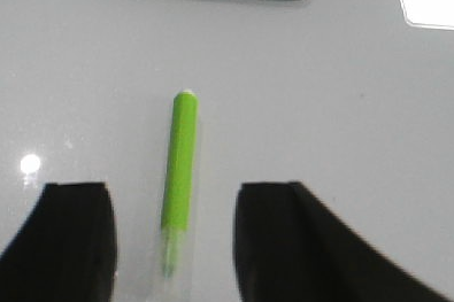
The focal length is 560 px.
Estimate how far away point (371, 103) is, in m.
0.388
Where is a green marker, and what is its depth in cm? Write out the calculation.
Location: (176, 207)
Edges: (170, 278), (185, 91)
Size in pixels = sqrt((185 - 170)^2 + (278 - 91)^2) = 188 px
Real size: about 11.8 cm
Depth = focal length * real size / size in pixels = 560 * 11.8 / 188 = 35.1 cm
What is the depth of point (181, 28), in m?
0.432
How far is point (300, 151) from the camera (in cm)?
36.4
